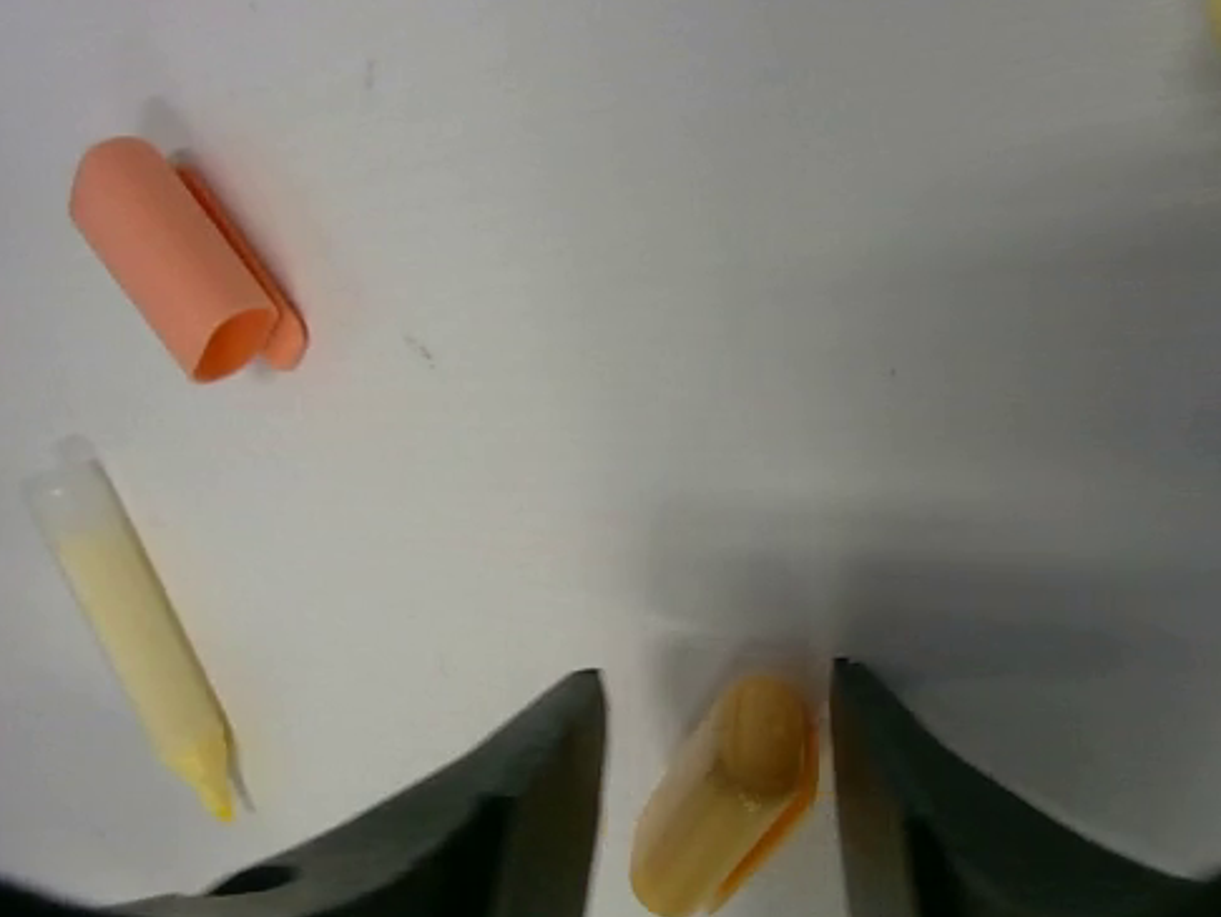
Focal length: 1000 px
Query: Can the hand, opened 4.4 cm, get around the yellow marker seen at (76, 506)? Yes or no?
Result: Yes
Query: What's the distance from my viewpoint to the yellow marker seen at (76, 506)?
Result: Close to 24.5 cm.
